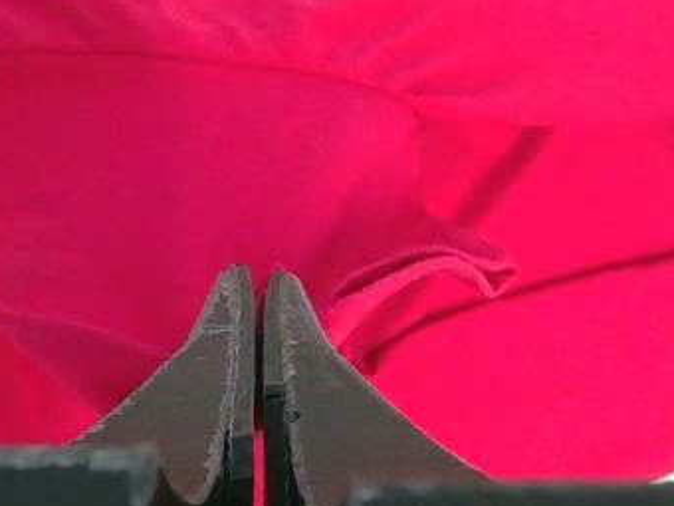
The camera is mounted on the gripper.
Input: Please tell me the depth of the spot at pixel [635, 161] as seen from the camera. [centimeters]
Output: 39.7 centimeters
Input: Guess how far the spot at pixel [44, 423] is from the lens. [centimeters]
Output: 26.7 centimeters
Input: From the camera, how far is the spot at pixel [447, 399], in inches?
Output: 14.0 inches
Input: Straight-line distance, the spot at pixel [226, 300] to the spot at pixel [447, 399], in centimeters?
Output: 24.2 centimeters
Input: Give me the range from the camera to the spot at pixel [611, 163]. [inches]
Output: 15.3 inches
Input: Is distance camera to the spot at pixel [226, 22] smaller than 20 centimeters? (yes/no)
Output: No
